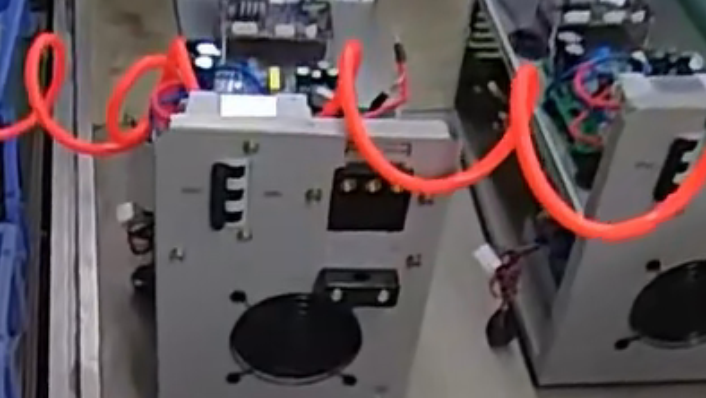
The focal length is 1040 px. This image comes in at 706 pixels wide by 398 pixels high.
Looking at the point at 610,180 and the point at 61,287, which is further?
the point at 61,287

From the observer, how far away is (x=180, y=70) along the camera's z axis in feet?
2.262

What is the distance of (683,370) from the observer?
82.6cm

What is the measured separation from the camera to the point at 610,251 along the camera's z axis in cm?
73.2

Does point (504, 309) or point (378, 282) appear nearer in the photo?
point (378, 282)

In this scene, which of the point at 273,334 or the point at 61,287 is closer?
the point at 273,334

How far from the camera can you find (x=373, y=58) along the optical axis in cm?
127.1

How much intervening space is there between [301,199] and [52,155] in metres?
0.365

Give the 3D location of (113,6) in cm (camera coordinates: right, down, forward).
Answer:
(-28.2, -22.7, 122.0)

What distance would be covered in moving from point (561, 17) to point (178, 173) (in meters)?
0.426

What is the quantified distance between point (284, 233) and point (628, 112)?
230 mm

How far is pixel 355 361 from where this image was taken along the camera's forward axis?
72.9cm

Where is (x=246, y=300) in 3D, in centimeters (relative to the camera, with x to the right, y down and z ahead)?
(-7.1, 6.7, 68.5)

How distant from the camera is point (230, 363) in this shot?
72.4cm

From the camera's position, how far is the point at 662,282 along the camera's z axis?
2.491 ft

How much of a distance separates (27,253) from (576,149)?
0.435 meters

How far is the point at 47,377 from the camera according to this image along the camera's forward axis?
0.801m

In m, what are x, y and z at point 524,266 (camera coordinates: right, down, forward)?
(0.135, 0.053, 0.837)

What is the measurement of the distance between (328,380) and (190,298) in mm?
125

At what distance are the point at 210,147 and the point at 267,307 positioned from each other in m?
0.138

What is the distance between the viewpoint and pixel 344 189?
2.052 ft
